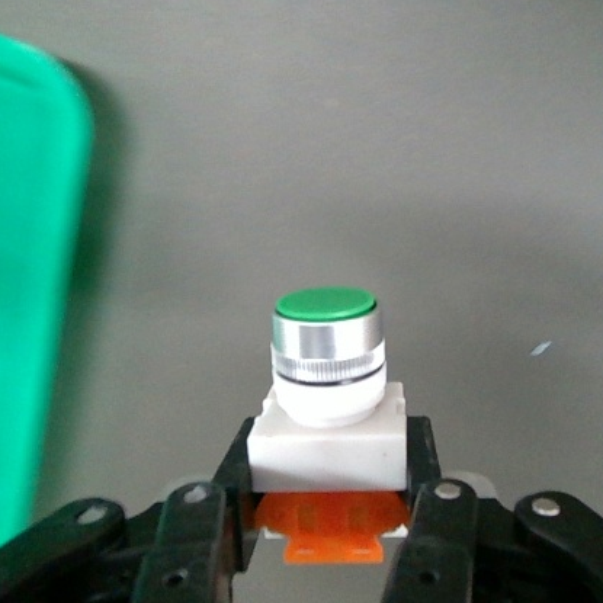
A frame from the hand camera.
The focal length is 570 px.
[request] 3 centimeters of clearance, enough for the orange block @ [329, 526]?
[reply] yes
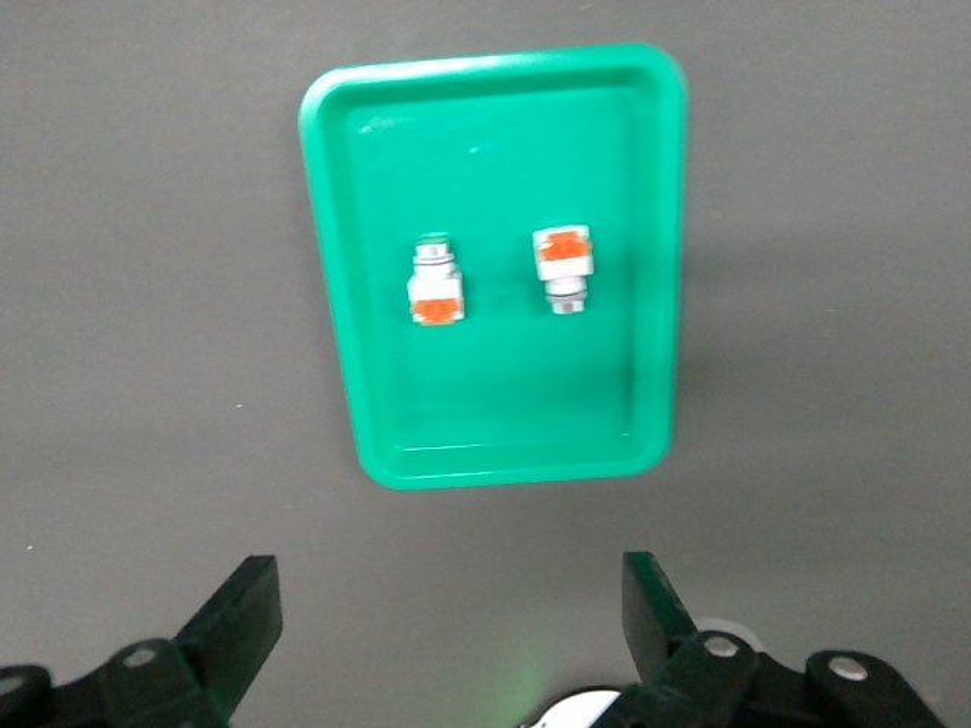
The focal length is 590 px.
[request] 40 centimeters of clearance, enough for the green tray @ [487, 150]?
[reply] yes
